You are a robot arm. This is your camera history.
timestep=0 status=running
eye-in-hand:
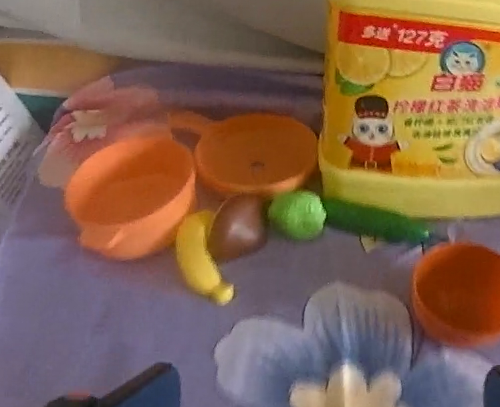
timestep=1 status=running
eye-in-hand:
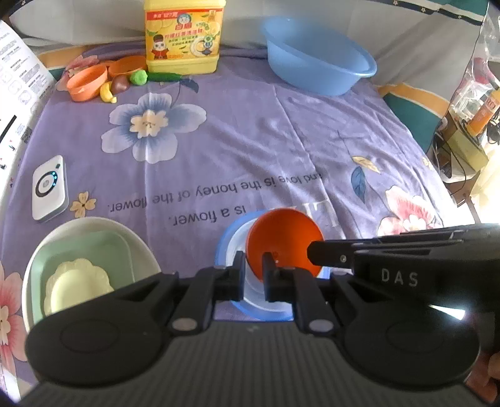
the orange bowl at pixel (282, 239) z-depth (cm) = 17.9
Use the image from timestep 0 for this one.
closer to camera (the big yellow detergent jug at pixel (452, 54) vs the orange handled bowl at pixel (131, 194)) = big yellow detergent jug
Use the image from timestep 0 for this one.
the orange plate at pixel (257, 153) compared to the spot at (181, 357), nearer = spot at (181, 357)
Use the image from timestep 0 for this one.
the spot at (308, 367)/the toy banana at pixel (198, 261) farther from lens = toy banana at pixel (198, 261)
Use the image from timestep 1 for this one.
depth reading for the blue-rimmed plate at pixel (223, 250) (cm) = 19.8
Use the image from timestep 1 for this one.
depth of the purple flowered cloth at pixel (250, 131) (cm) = 34.6
